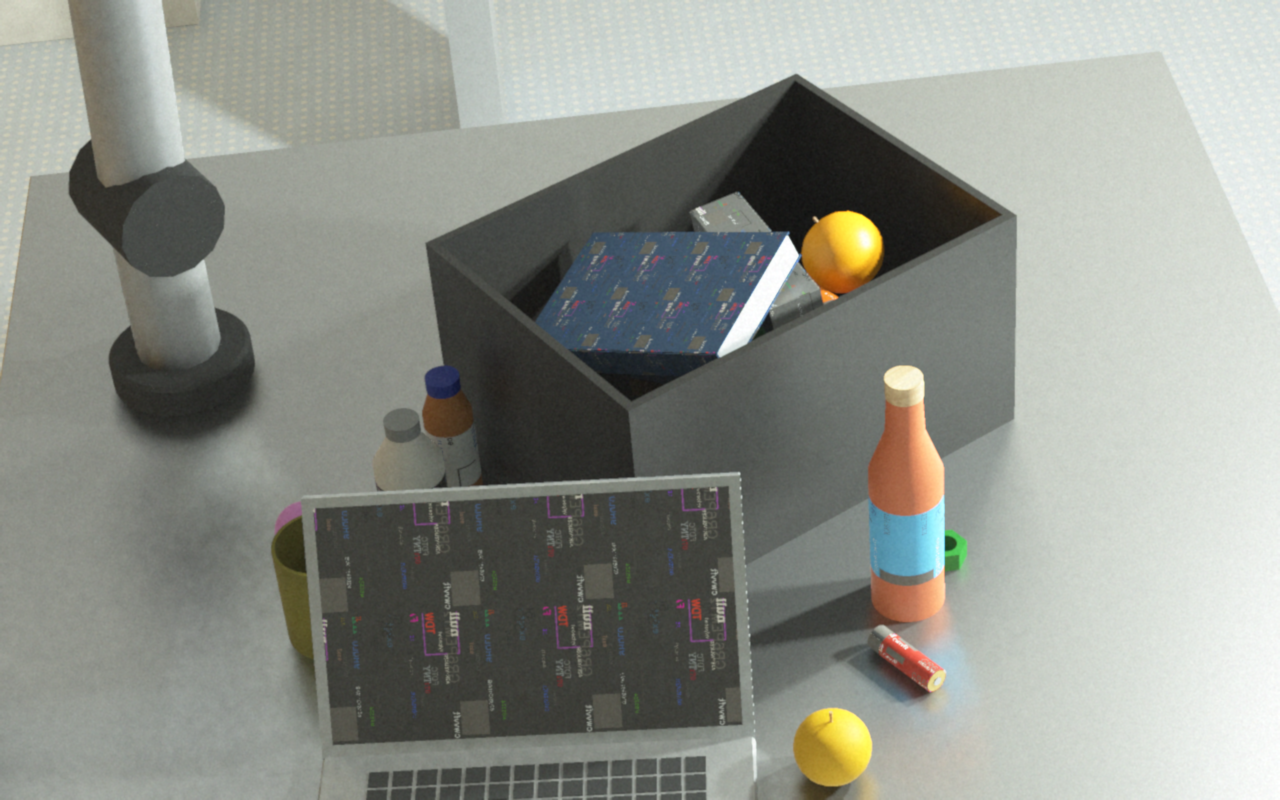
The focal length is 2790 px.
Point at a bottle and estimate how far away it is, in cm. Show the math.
Pixel: (906, 507)
Edge pixels: (868, 494), (943, 494)
Apparent size = 943 - 868 = 75 px
Real size ≈ 5.9 cm
Depth = focal length * real size / apparent size = 2790 * 5.9 / 75 = 219.5 cm
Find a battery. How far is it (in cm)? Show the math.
Pixel: (906, 658)
Edge pixels: (871, 632), (941, 684)
Apparent size = sqrt((941 - 871)^2 + (684 - 632)^2) = 87 px
Real size ≈ 7.3 cm
Depth = focal length * real size / apparent size = 2790 * 7.3 / 87 = 234.1 cm
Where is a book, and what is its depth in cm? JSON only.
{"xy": [666, 298], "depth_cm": 233.4}
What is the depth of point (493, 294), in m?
2.307
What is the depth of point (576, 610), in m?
2.167
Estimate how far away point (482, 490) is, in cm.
215.5
